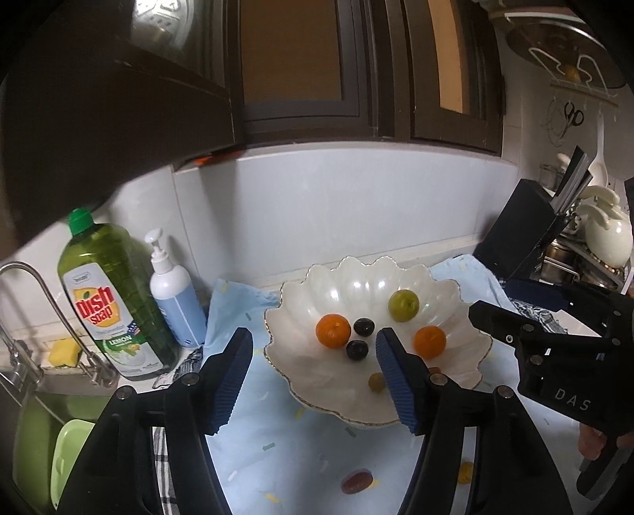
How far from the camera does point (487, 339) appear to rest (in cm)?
22.6

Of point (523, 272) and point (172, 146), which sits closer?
point (172, 146)

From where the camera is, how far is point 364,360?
29.9 cm

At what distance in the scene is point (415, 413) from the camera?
0.208 feet

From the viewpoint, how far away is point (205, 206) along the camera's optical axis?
299 mm

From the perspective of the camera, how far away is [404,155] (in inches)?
13.64

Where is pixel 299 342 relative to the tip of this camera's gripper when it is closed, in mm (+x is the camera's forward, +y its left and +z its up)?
(185, 20, -63)

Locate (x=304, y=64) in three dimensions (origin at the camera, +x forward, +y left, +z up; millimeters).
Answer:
(350, 19, 398)

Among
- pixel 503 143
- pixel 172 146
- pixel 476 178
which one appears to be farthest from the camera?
pixel 503 143

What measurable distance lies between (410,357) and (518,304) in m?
0.459

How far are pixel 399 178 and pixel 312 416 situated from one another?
14.53 inches

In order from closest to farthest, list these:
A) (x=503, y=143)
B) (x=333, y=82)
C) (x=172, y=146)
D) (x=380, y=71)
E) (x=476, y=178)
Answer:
1. (x=172, y=146)
2. (x=380, y=71)
3. (x=333, y=82)
4. (x=476, y=178)
5. (x=503, y=143)

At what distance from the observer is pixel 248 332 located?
111 mm

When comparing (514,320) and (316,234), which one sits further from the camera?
(316,234)

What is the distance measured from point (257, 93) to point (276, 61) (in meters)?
0.077

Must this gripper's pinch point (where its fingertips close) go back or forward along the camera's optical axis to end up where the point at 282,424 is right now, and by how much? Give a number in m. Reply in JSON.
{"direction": "forward", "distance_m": 0.100}

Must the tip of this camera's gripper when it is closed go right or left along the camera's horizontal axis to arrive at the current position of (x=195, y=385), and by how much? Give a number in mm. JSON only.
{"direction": "left", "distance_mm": 41}

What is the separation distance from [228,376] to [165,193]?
0.943 ft

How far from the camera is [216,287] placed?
350 millimetres

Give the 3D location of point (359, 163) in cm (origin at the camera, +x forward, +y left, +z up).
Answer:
(33.4, -6.7, 15.7)

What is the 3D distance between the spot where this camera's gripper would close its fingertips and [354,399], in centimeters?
16.6

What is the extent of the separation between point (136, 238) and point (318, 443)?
13.89 inches

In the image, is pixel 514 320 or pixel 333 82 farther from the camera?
pixel 333 82

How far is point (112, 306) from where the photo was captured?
0.671 ft

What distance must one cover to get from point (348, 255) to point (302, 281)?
9.9cm

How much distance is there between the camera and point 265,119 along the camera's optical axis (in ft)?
1.265

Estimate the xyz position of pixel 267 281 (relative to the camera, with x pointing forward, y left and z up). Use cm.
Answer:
(38.9, 7.6, -1.9)
